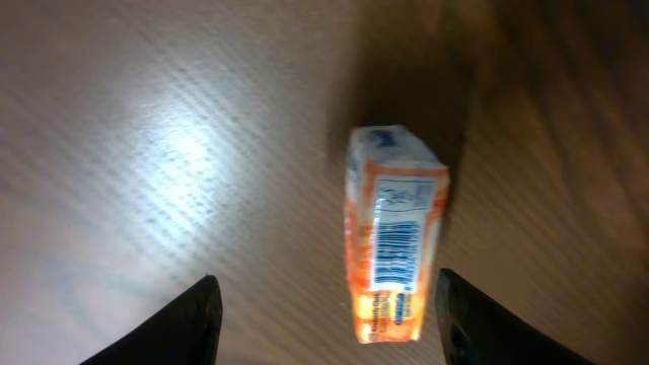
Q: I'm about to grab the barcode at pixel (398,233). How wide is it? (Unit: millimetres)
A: Probably around 14 millimetres.
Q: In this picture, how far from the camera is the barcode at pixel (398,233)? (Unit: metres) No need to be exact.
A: Depth: 0.11 metres.
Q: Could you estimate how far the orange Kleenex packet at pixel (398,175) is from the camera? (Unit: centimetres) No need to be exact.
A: I'd estimate 10 centimetres.
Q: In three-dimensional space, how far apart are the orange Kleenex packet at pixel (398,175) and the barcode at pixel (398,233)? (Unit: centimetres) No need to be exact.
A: I'd say 2 centimetres.
